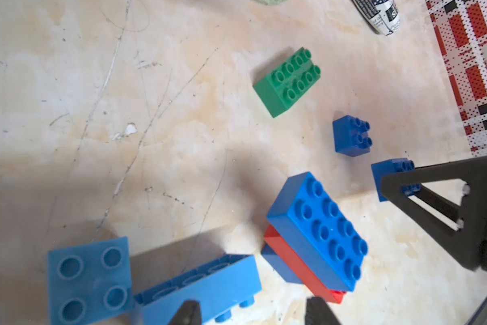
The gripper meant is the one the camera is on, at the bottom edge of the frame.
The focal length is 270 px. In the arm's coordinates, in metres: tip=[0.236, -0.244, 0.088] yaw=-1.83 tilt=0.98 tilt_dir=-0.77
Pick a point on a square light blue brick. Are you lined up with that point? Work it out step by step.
Square light blue brick: pixel (88, 283)
Going straight down, the gripper lands at: (177, 294)
Error right in the picture ≈ -0.044 m
Error up in the picture ≈ 0.007 m
Picture right, in the arm's axes = (cos(yaw), sin(yaw)) = (cos(-1.83), sin(-1.83)) = (-0.256, -0.967)
Picture up, in the arm's axes = (-sin(yaw), cos(yaw)) = (0.967, -0.256)
Move = error right × picture right + error up × picture up = -0.044 × (-0.256, -0.967) + 0.007 × (0.967, -0.256) = (0.018, 0.041) m
Goal = tip + move = (0.236, -0.244) + (0.018, 0.041) = (0.254, -0.203) m
Length of the move = √(0.018² + 0.041²) = 0.045 m
Lined up (within 0.02 m)? 0.045 ≥ 0.02, so no
